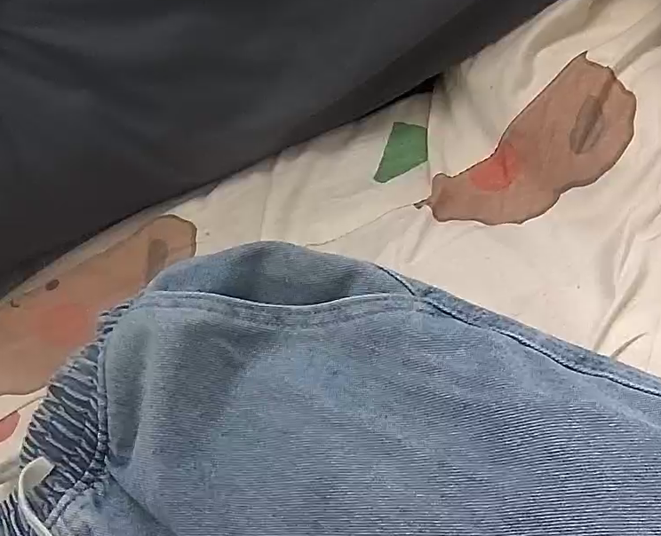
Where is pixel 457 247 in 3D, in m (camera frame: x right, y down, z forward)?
(0.070, -0.013, 0.368)

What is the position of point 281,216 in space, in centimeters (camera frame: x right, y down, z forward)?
(-3.0, -3.2, 42.1)

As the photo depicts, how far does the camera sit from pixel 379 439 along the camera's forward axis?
0.815 feet

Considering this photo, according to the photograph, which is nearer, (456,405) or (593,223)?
(456,405)

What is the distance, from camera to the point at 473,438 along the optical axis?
0.757ft

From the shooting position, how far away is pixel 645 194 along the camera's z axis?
0.337 meters

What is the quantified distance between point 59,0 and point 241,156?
0.522ft

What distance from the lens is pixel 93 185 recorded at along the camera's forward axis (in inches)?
16.65

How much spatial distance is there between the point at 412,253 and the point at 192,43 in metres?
0.185

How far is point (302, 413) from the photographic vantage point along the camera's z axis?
26.7 cm

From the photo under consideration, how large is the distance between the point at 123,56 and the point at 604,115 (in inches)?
11.39

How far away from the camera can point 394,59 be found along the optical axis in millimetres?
414

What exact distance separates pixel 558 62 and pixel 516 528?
0.977 feet

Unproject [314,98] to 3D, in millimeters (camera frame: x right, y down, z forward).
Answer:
(-8, -111, 425)

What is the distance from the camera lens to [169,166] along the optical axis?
43.2cm

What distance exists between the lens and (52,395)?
308 mm

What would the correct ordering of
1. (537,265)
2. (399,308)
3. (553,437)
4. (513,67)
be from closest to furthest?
1. (553,437)
2. (399,308)
3. (537,265)
4. (513,67)

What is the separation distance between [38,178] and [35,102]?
0.053 meters

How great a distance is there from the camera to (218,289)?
30.0 cm

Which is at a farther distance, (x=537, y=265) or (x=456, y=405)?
(x=537, y=265)

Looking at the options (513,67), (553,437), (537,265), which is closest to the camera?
(553,437)

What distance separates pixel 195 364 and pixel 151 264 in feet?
0.515

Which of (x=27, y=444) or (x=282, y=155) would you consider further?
(x=282, y=155)
